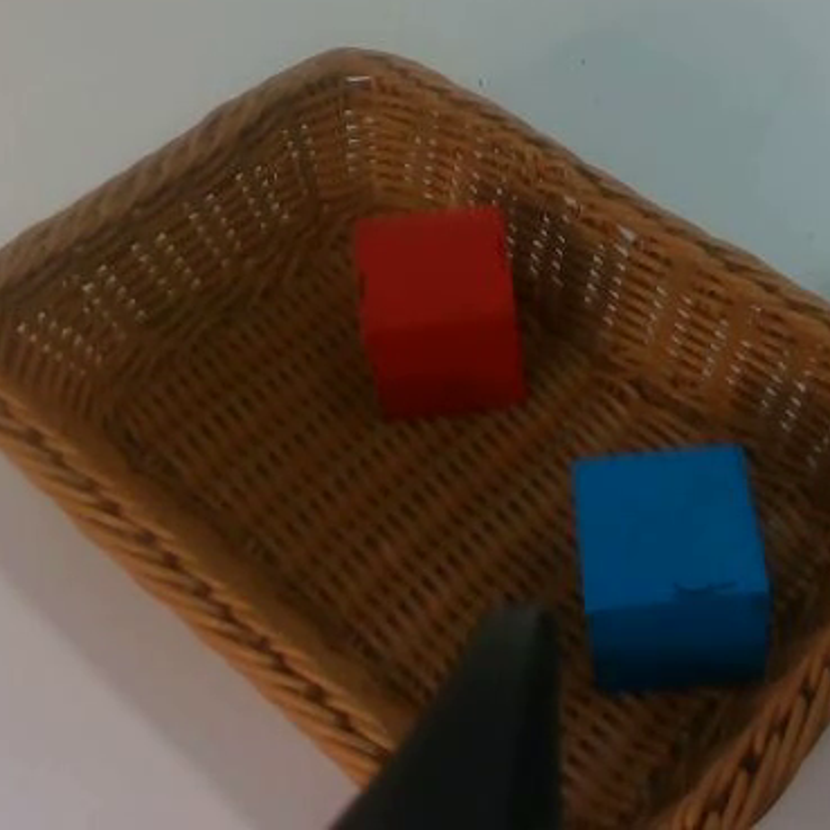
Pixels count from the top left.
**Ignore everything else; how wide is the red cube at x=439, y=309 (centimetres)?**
5.1 centimetres

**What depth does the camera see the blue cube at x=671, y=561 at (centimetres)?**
37.6 centimetres

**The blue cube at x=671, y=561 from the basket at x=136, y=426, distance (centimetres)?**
20.1 centimetres

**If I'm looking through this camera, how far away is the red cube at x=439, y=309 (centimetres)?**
43.7 centimetres

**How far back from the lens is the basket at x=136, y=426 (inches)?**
18.4 inches

